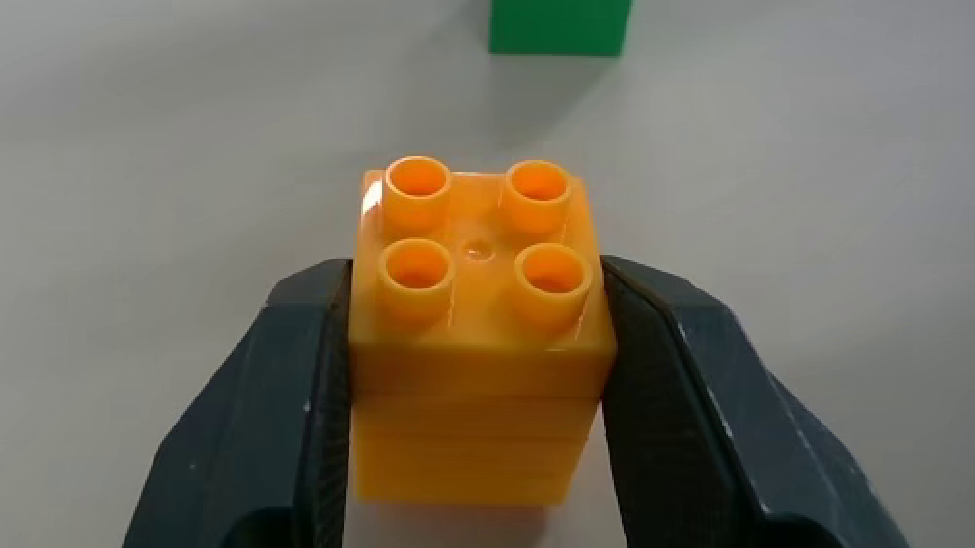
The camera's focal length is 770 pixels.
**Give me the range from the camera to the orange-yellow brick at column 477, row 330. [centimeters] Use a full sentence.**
The distance between the lens and the orange-yellow brick at column 477, row 330 is 8.6cm.

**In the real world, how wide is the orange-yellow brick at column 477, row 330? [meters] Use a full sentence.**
The orange-yellow brick at column 477, row 330 is approximately 0.030m in width.

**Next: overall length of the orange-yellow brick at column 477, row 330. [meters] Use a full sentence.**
The longest visible dimension of the orange-yellow brick at column 477, row 330 is 0.044m.

